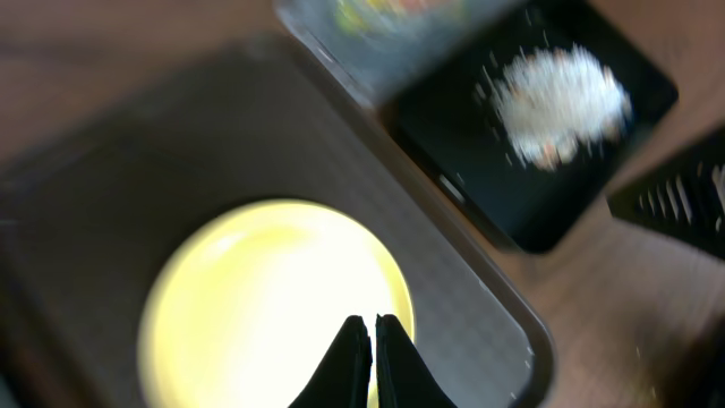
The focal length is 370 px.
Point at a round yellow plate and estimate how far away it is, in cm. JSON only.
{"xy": [262, 306], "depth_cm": 28.5}
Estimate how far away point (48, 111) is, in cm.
29.9
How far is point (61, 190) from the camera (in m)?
0.281
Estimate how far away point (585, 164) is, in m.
0.371
